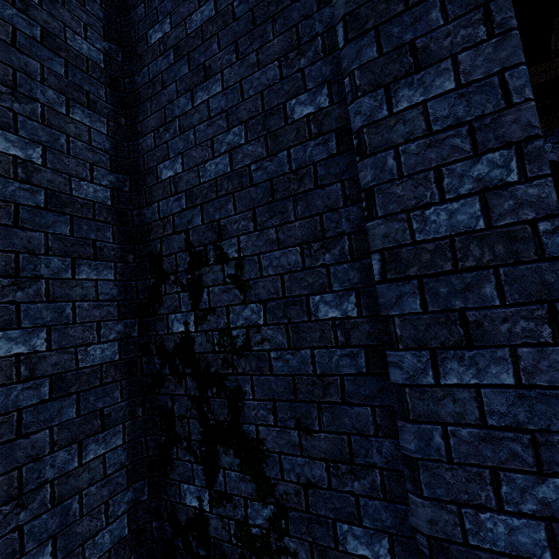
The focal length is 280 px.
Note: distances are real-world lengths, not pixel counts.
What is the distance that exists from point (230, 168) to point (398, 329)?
1.91 meters

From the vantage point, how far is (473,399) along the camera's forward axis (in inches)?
53.2

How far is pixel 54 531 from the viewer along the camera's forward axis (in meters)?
2.09

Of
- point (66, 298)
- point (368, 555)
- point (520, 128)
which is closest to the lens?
point (520, 128)

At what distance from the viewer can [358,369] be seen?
1.89 metres

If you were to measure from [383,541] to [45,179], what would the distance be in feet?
12.2

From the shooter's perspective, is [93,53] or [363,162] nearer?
[363,162]

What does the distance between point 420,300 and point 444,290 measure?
0.12m

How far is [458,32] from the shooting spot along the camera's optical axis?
1444 millimetres

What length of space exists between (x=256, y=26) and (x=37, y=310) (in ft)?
9.73

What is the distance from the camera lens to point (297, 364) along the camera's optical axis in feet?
6.88

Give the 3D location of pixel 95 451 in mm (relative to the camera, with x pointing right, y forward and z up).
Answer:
(-1587, 2412, -1481)

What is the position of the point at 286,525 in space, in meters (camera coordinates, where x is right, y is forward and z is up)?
(0.06, 2.08, -1.83)

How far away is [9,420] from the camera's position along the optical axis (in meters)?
1.97

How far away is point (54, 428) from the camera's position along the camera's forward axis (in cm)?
219

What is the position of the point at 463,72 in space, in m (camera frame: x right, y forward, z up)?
(0.94, 1.43, 1.05)

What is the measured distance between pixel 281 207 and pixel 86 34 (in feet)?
9.64

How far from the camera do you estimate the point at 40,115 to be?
95.7 inches

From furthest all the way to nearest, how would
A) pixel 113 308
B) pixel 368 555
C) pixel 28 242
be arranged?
pixel 113 308, pixel 28 242, pixel 368 555

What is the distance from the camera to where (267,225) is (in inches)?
89.2

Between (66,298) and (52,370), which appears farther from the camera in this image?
(66,298)

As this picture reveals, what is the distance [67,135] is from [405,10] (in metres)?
2.88

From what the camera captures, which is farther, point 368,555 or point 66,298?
point 66,298
